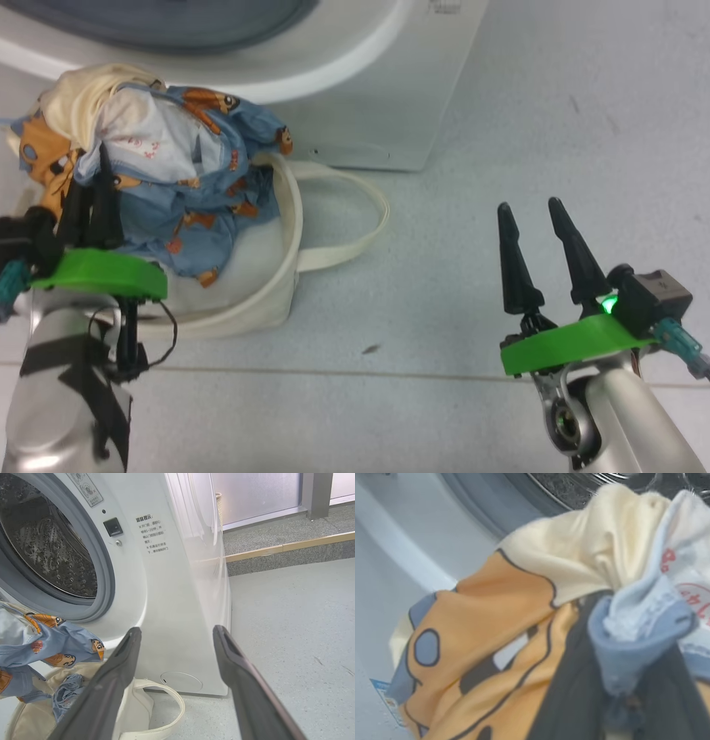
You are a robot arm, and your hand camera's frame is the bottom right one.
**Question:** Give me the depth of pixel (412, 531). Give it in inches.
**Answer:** 12.9 inches

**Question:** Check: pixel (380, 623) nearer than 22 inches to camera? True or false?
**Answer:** True

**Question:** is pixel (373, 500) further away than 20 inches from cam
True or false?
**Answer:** False

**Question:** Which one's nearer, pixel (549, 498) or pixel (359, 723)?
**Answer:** Pixel (549, 498)

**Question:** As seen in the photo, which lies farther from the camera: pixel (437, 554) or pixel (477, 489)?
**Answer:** Pixel (437, 554)

